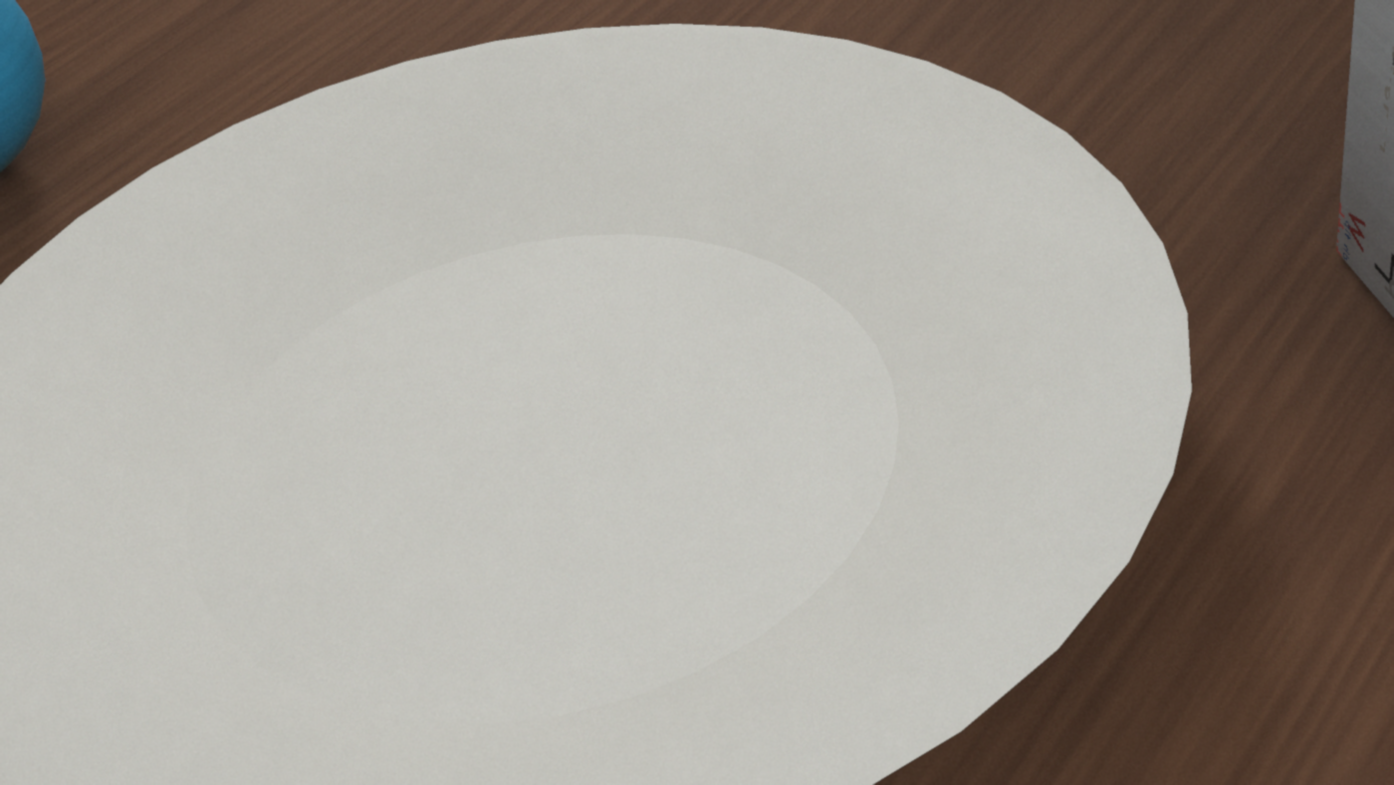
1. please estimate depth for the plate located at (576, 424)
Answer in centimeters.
approx. 29.3 centimeters
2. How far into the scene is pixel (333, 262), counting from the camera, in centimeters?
approx. 32.8 centimeters
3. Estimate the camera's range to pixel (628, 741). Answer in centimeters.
approx. 23.9 centimeters
